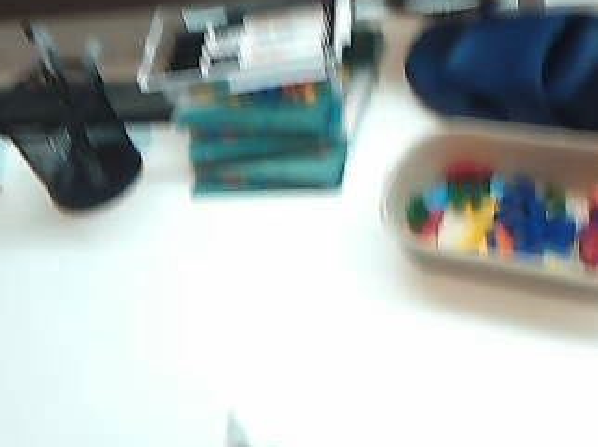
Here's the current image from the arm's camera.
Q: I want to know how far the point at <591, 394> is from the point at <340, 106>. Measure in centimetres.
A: 29.7 cm
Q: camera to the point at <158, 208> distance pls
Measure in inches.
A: 27.5 in
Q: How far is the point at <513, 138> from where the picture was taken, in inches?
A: 23.1 in
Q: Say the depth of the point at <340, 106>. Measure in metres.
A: 0.681 m
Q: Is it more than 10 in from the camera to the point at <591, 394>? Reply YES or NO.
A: YES
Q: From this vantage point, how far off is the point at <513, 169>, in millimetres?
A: 607 mm
